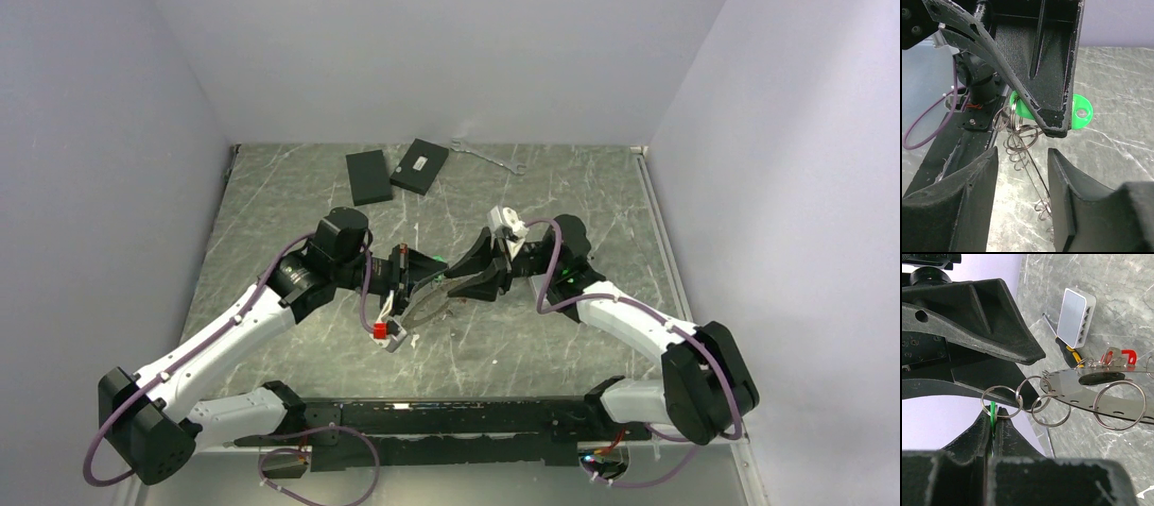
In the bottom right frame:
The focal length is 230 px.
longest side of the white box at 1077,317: 10.8 centimetres
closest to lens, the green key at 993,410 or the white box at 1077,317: the green key
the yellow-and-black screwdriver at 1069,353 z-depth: 47.1 centimetres
